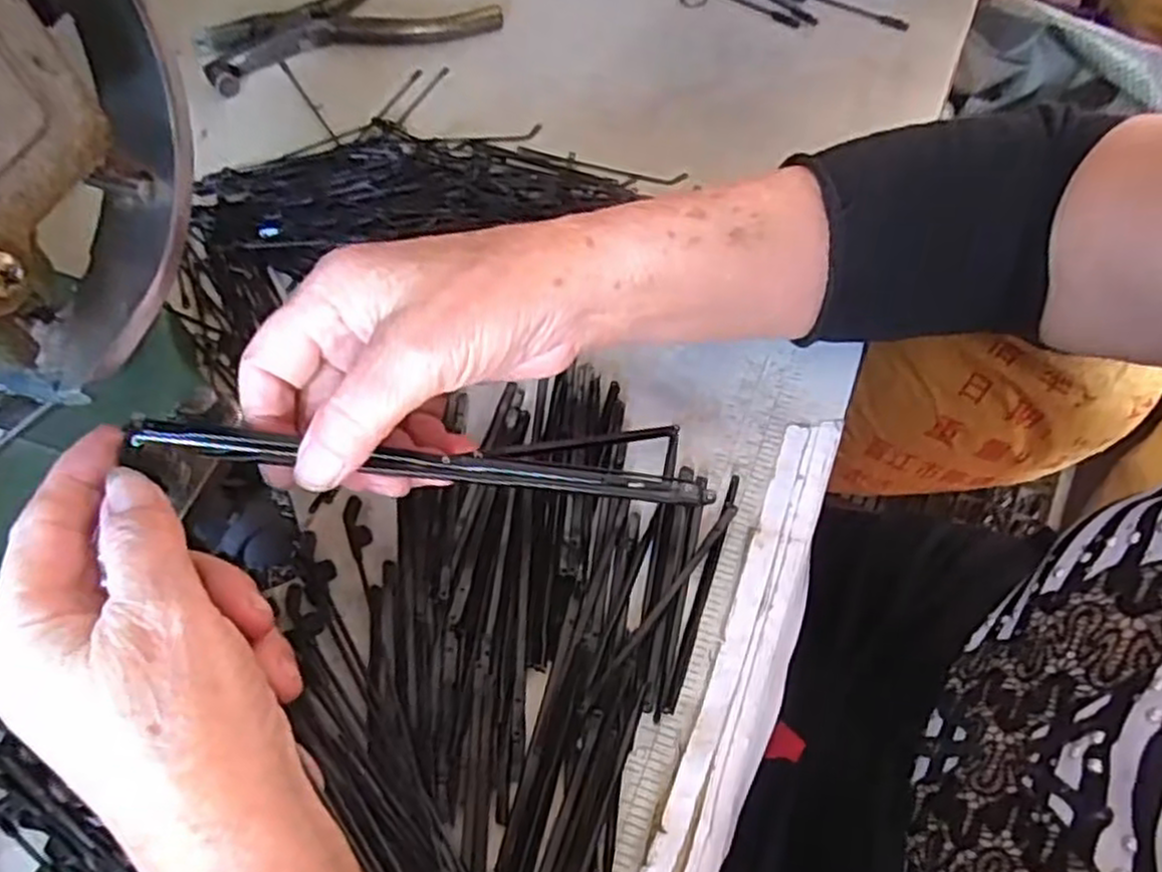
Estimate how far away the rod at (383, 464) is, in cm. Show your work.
Endpoints: (125, 434), (710, 491)
True span: about 19.9 cm
Span in the image = sqrt((710 - 125)^2 + (491 - 434)^2) = 588 px
Focal length: about 760 px
Distance from the camera = focal length * true span / span in the image = 760 * 19.9 / 588 = 25.7 cm
